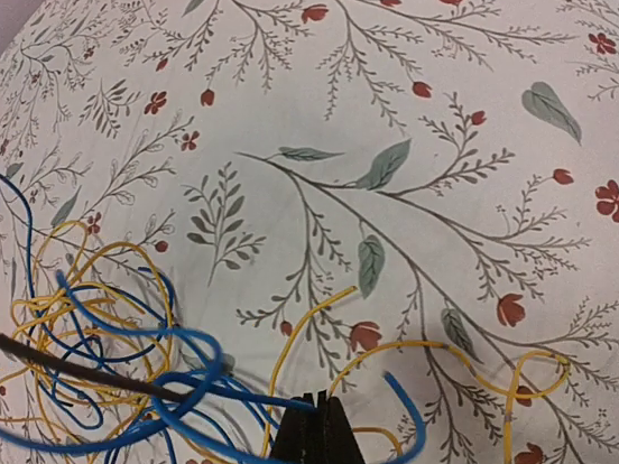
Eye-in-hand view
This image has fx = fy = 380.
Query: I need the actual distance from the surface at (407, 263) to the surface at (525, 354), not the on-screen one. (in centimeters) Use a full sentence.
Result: In the real scene, the surface at (407, 263) and the surface at (525, 354) are separated by 5.5 centimeters, point to point.
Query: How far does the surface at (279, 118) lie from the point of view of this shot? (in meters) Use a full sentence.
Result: The surface at (279, 118) appears at a camera distance of 0.171 meters.
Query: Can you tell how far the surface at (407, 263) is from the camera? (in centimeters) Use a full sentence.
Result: Measured from the camera, the surface at (407, 263) is 13.6 centimeters away.
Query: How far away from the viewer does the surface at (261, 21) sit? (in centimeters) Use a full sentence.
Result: In camera coordinates, the surface at (261, 21) has a depth of 19.6 centimeters.
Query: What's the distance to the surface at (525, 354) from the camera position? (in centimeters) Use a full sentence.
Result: Looking through the camera, the surface at (525, 354) is about 11.4 centimeters away.
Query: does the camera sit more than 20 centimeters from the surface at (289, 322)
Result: No.
